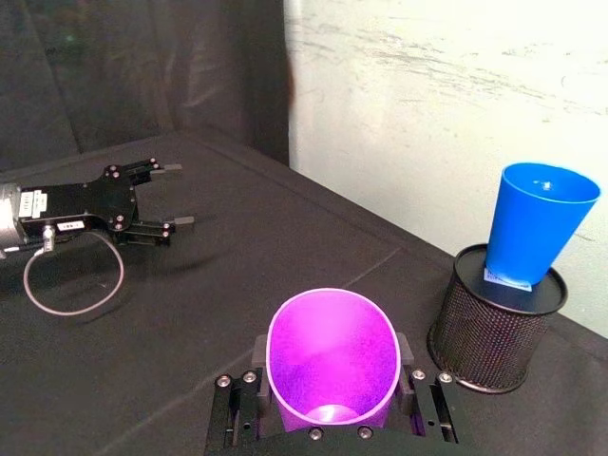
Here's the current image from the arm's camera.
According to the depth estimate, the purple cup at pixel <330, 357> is 173 mm from the camera.
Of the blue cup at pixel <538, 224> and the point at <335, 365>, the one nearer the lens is the point at <335, 365>.
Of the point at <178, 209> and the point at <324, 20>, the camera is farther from the point at <324, 20>.
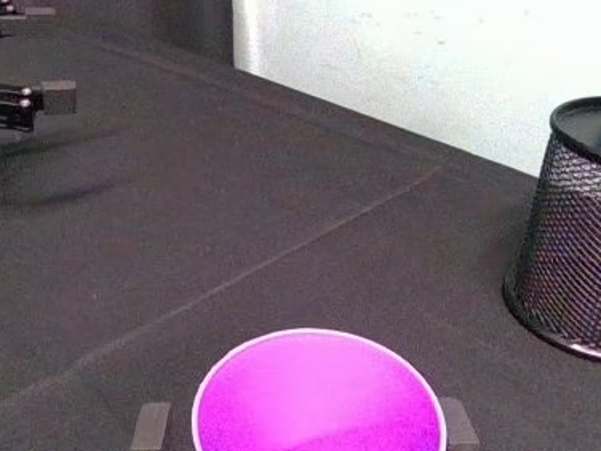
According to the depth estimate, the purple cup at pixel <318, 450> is 205 mm from the camera.
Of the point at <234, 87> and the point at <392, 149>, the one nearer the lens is the point at <392, 149>.
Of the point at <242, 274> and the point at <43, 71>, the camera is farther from the point at <43, 71>.
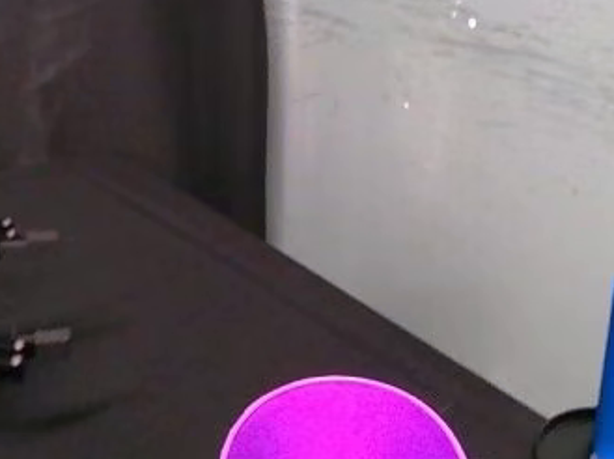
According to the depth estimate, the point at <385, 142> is 957 mm from the camera.
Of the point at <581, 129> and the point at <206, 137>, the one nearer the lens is the point at <581, 129>.
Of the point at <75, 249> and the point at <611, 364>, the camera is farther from the point at <75, 249>.
